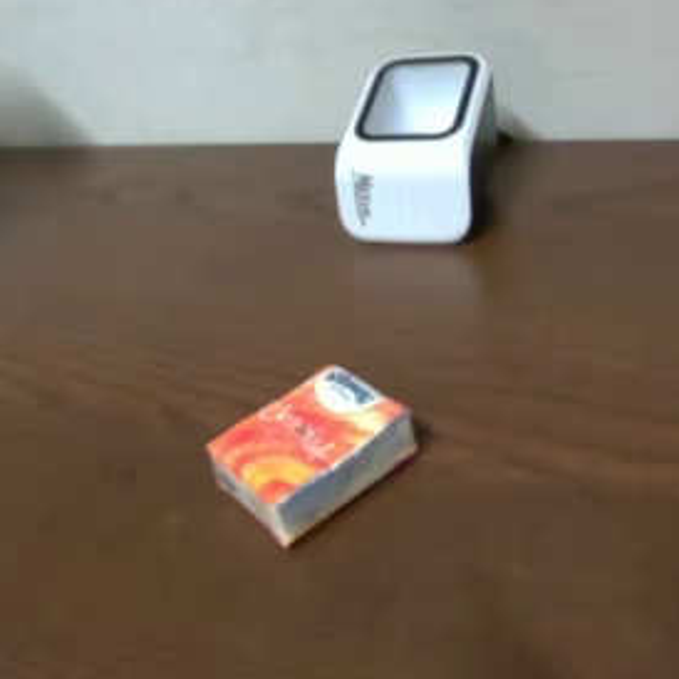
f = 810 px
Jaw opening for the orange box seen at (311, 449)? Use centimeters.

7.2 cm

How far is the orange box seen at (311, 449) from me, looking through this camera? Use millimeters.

326 mm

